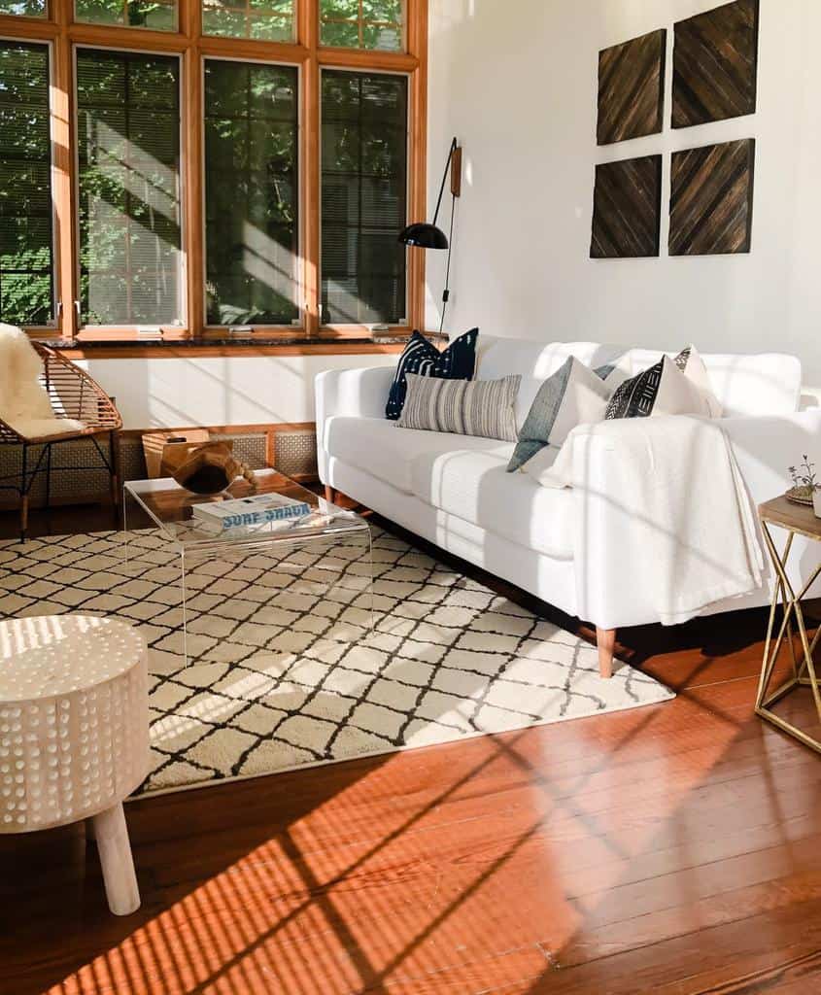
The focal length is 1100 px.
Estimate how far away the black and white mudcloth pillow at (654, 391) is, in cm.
339.3
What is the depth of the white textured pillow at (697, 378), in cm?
360.7
